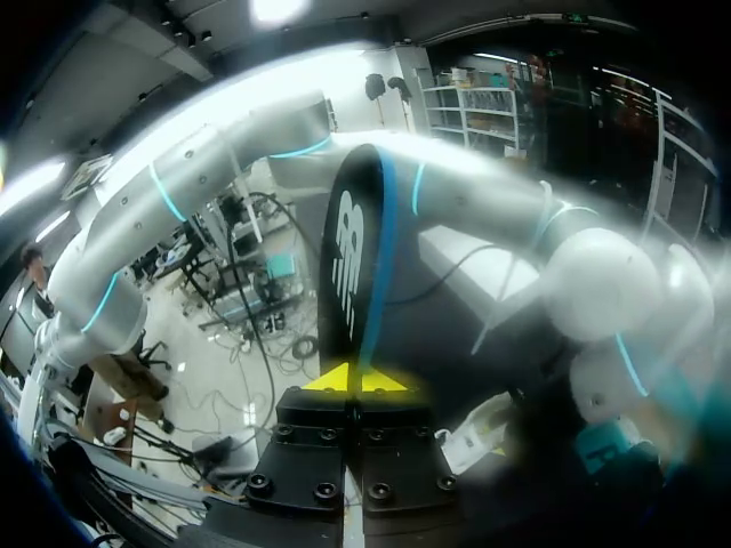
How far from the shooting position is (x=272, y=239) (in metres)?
3.052

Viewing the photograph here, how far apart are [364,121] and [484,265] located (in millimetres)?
4417

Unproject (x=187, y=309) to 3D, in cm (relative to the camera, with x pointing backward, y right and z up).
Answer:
(-232.7, -201.4, -39.5)

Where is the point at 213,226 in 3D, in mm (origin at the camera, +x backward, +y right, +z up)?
(-1757, -1231, 424)

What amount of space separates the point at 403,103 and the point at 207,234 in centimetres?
429.9

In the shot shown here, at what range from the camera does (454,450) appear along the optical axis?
0.947 feet

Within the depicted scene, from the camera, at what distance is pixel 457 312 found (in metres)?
0.614

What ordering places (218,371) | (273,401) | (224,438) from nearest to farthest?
(224,438) < (273,401) < (218,371)

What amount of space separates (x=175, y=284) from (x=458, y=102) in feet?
17.074

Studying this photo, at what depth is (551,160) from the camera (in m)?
2.437

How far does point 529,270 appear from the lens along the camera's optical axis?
0.527m

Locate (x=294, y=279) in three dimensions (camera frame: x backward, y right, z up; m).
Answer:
(-2.091, -0.567, -0.022)

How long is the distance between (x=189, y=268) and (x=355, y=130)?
12.189 feet

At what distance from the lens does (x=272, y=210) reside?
3.522m

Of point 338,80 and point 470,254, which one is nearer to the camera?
point 470,254

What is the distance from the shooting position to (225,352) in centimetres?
171.3

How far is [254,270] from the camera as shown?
2025mm

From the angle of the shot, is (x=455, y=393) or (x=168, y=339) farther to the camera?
(x=168, y=339)

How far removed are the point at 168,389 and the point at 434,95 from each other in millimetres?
6259

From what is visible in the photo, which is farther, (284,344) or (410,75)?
(410,75)

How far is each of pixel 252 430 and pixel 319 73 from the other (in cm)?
484.3

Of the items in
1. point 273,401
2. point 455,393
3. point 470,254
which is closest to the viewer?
point 455,393

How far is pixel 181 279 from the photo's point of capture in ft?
6.922
